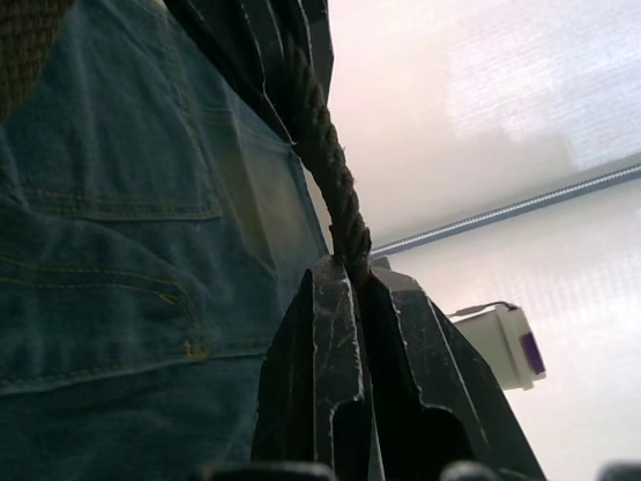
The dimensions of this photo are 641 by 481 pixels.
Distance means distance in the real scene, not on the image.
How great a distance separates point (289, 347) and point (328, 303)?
0.010 metres

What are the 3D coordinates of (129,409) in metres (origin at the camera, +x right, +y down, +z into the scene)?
(-0.075, 0.067, 0.181)

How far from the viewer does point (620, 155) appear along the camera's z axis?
724 mm

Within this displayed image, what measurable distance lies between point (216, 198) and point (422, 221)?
54.0cm

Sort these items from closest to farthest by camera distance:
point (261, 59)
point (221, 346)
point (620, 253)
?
1. point (261, 59)
2. point (221, 346)
3. point (620, 253)

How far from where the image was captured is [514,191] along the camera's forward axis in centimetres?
76.7

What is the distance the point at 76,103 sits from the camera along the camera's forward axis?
0.213 m

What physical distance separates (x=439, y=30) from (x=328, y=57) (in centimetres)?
82.1

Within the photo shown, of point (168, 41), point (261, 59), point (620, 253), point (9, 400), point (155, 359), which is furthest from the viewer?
point (620, 253)

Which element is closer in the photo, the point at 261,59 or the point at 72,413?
the point at 261,59

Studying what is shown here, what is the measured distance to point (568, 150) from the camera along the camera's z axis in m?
0.749

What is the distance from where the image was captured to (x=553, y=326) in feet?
2.356

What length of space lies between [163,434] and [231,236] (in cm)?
15.0

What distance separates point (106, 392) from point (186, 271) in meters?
0.089

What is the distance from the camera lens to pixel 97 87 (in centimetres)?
23.4

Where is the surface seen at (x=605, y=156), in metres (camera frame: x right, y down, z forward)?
(0.471, -0.138, 0.731)

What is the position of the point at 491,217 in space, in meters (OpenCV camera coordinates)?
(0.289, -0.038, 0.760)

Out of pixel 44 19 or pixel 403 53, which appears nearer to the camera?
pixel 44 19

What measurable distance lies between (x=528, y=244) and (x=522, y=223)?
0.120ft

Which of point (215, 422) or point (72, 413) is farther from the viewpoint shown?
point (215, 422)

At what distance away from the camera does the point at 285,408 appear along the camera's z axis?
0.062 metres

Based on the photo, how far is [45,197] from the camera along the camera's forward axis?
182mm

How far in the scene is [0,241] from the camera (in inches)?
5.93
